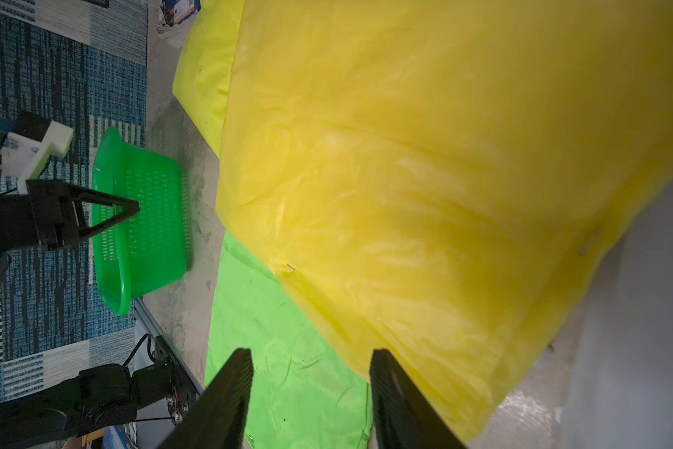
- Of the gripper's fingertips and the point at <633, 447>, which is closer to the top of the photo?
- the gripper's fingertips
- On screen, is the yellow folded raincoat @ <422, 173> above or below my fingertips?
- above
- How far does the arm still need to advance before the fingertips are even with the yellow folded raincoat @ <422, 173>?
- 0.062 metres
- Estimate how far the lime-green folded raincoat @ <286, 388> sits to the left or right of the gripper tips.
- left by 0.025 metres
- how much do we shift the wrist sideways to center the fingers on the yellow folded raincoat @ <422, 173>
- right by 0.055 metres
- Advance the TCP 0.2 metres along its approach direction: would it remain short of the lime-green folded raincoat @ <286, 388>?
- no
